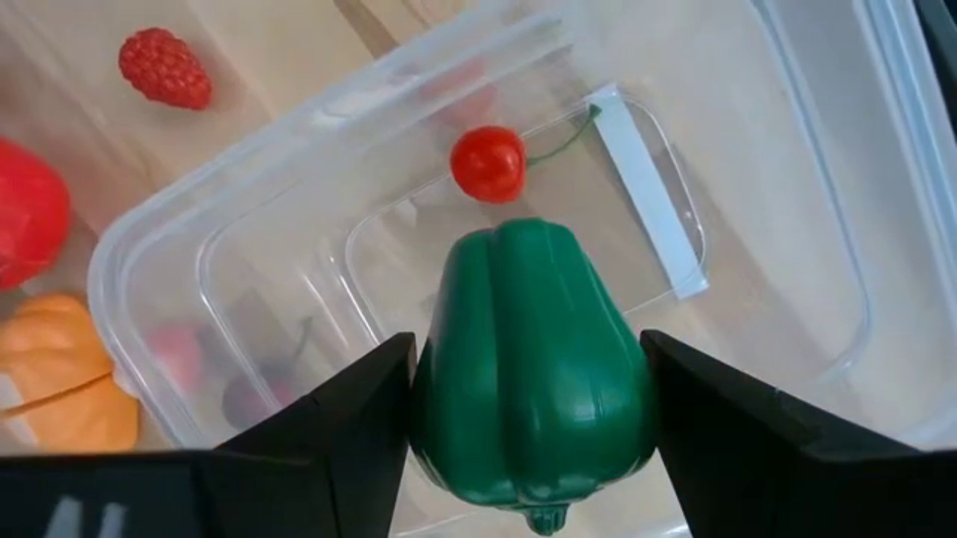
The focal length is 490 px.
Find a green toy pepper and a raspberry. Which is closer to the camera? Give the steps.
Green toy pepper: pixel (533, 380), depth ≈ 7.9 cm
Raspberry: pixel (165, 67), depth ≈ 16.2 cm
Depths: 7.9 < 16.2
Closer to the camera: green toy pepper
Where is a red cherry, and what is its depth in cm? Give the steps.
Location: (489, 162)
Opposite edges: (450, 164), (527, 164)
Span in pixels = 527 - 450 = 77 px
Physical span ≈ 2.5 cm
Depth = focal length × physical span / span in pixels = 490 × 2.5 / 77 = 15.9 cm
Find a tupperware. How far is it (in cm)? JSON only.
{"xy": [778, 224], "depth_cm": 18.1}
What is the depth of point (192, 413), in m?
0.213
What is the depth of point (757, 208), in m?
0.180
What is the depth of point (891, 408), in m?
0.196
